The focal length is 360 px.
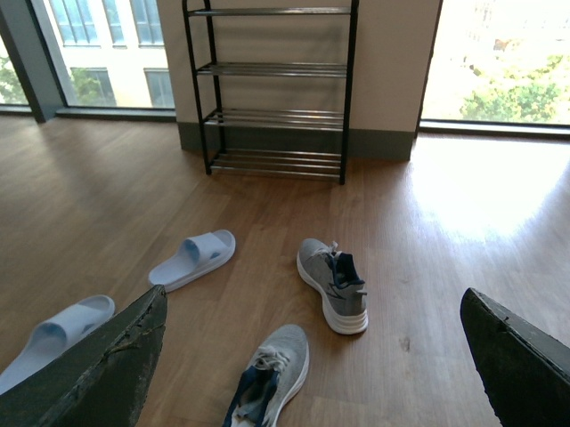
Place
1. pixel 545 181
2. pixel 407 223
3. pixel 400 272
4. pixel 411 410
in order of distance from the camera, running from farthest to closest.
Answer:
pixel 545 181 > pixel 407 223 > pixel 400 272 > pixel 411 410

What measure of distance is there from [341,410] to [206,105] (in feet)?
3.875

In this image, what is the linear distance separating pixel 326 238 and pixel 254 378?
0.493 metres

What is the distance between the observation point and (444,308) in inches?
30.55

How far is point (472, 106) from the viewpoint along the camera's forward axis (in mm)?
1780

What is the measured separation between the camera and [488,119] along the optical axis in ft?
5.927

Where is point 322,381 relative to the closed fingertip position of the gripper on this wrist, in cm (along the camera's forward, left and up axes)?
(54.2, -6.2, -27.7)

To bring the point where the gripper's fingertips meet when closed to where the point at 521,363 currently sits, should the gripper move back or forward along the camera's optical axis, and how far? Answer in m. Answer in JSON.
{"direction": "back", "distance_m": 0.023}

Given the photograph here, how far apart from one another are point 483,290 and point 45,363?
919mm

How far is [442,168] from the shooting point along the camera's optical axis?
1.403m

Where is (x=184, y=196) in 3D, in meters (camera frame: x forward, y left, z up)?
(1.225, 0.345, 0.073)

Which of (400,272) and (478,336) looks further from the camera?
(400,272)

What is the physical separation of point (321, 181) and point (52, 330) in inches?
36.49

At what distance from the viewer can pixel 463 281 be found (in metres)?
0.844

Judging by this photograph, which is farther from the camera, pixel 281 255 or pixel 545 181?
pixel 545 181

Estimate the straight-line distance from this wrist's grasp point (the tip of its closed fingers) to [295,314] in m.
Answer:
0.699

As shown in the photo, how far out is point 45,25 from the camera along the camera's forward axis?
185.9 centimetres

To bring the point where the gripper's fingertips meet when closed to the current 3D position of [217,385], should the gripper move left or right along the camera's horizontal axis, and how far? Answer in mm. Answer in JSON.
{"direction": "left", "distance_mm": 129}

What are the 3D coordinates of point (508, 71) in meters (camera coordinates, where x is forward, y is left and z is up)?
(1.675, -1.066, 0.696)

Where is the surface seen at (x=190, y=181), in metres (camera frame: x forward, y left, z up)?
(1.318, 0.351, 0.131)

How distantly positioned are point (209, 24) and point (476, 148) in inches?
48.46

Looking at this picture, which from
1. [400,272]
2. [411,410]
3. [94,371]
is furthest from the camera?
[400,272]

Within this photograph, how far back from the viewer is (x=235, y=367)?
66.6cm

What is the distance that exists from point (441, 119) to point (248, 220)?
1.250 meters

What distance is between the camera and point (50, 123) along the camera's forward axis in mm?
1918

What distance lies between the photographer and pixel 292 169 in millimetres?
1373

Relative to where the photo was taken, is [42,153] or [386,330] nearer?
[386,330]
